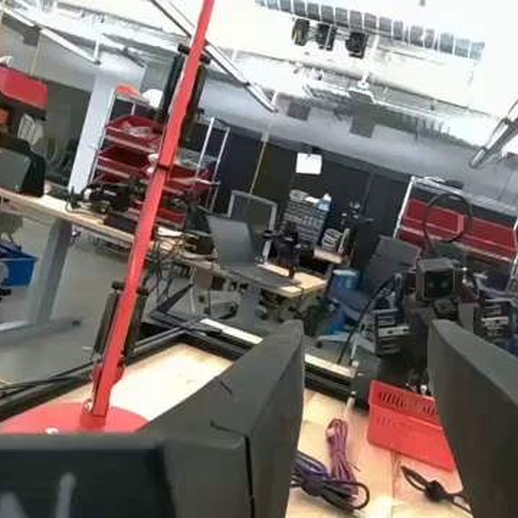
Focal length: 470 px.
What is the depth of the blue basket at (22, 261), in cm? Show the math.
Actual span ≈ 29.5 cm
Edge pixels: (14, 246), (14, 287)
Apparent span = 287 - 246 = 41 px
Distance from the camera = focal length · actual span / apparent span = 470 · 29.5 / 41 = 338.2 cm
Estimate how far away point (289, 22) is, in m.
4.50
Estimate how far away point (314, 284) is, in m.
2.46
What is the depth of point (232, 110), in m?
5.31
